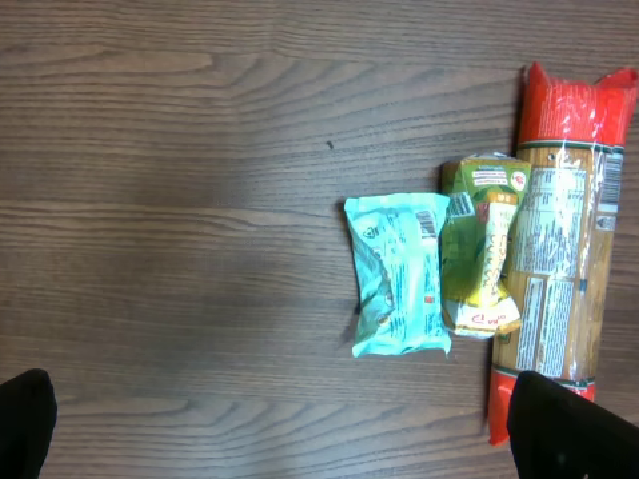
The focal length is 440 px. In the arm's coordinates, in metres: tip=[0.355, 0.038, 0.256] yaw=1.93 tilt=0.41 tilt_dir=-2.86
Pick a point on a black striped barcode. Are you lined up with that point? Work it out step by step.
Black striped barcode: pixel (610, 199)
Going straight down, the gripper lands at: (263, 266)
Gap right in the image ~ 0.263 m
Gap up in the image ~ 0.056 m
Image right, in the arm's axes = (cos(yaw), sin(yaw)) = (cos(1.93), sin(1.93)) = (-0.352, 0.936)
Image up, in the arm's axes = (-sin(yaw), cos(yaw)) = (-0.936, -0.352)
Move = gap right * image right + gap up * image up = 0.263 * (-0.352, 0.936) + 0.056 * (-0.936, -0.352) = (-0.145, 0.226) m
Target = tip + move = (0.355, 0.038) + (-0.145, 0.226) = (0.210, 0.264) m
Distance to move = sqrt((-0.145)**2 + 0.226**2) = 0.269 m
Lined up (within 0.02 m)? 0.269 >= 0.02, so no
